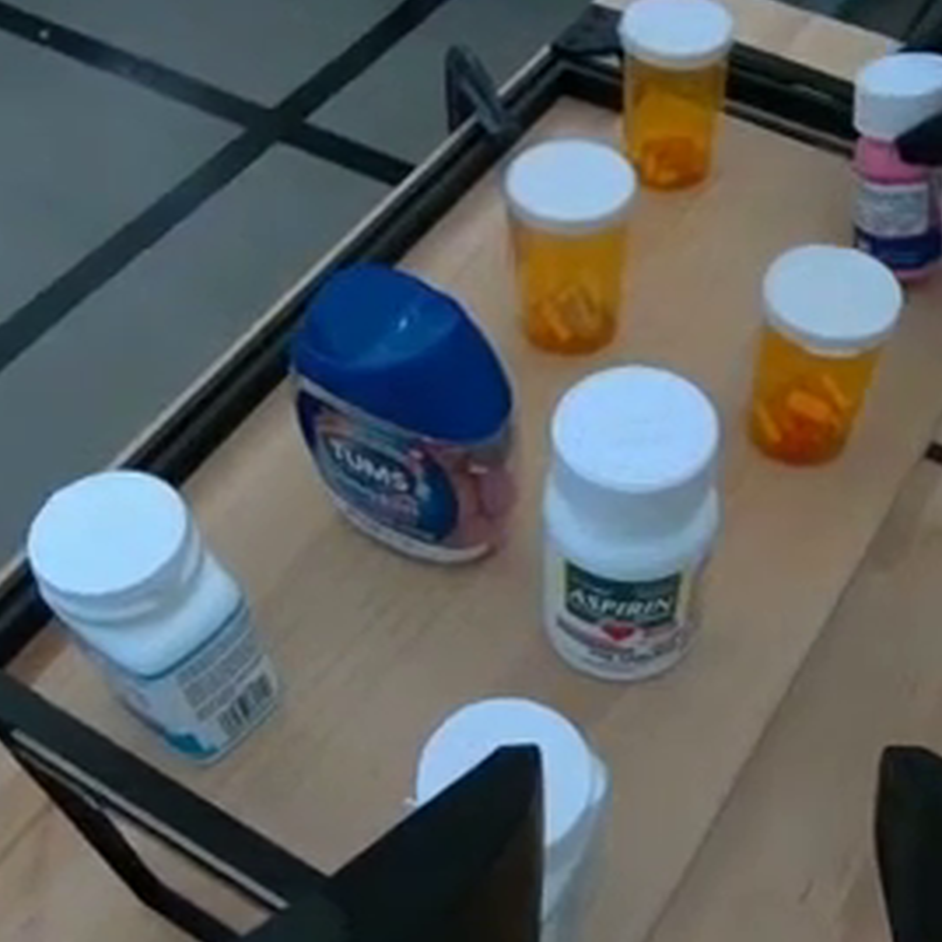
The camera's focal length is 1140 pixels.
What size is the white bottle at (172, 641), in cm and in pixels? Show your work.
True size ≈ 8.7 cm
Edge pixels: (74, 485), (236, 743)
Size in pixels = √((236 - 74)² + (743 - 485)²) = 305 px
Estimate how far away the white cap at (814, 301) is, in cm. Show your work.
True size ≈ 4.5 cm
Edge pixels: (765, 301), (901, 301)
Size in pixels = 901 - 765 = 136 px
Distance from the camera = focal length × true size / size in pixels = 1140 × 4.5 / 136 = 37.7 cm
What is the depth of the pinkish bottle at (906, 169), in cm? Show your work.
True size ≈ 8.6 cm
Edge pixels: (906, 54), (906, 281)
Size in pixels = 281 - 54 = 227 px
Distance from the camera = focal length × true size / size in pixels = 1140 × 8.6 / 227 = 43.2 cm
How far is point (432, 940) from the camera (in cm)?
6.8
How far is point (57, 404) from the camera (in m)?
1.684
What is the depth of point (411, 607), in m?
0.370
